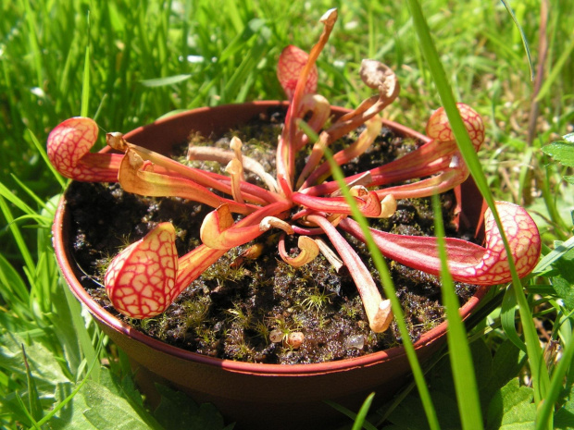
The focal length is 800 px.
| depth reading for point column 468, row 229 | 22 cm |
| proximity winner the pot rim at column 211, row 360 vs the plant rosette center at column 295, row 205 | the pot rim |
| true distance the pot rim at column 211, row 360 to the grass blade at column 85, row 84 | 10 cm |
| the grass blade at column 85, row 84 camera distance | 23 cm |
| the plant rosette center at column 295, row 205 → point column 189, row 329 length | 5 cm |
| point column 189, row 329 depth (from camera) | 19 cm |
